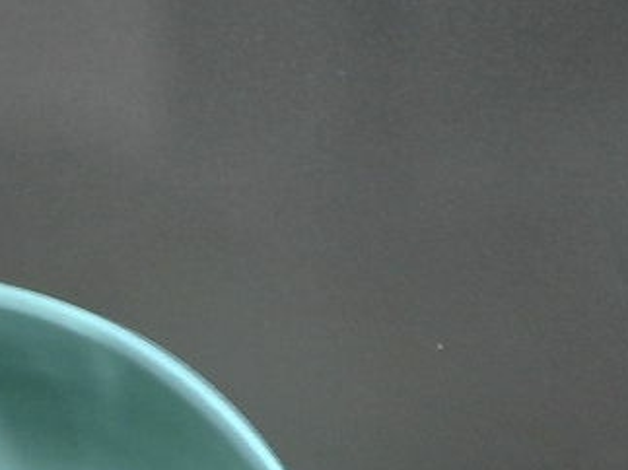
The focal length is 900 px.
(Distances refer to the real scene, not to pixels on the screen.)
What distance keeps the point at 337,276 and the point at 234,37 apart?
53 millimetres

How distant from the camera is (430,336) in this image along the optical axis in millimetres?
181

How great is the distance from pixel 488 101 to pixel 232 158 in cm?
5.2

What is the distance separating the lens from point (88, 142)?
7.22 inches

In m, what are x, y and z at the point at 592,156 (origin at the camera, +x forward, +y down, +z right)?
(0.179, -0.015, 0.054)

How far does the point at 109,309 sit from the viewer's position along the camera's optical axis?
7.25 inches

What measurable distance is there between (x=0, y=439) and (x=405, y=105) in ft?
0.344

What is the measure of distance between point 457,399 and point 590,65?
71 mm

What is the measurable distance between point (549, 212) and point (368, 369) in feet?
0.156

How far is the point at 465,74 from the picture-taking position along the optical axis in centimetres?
18.0

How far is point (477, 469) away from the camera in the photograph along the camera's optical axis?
7.15 inches

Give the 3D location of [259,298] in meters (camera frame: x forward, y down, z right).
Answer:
(0.183, 0.013, -0.011)

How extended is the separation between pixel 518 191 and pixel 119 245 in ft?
0.266

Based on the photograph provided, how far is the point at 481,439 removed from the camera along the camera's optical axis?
0.595 feet

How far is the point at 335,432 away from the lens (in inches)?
7.19

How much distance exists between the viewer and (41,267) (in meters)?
0.185

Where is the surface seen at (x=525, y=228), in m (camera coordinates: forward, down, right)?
(0.180, -0.001, 0.042)

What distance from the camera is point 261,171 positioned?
18.2 centimetres
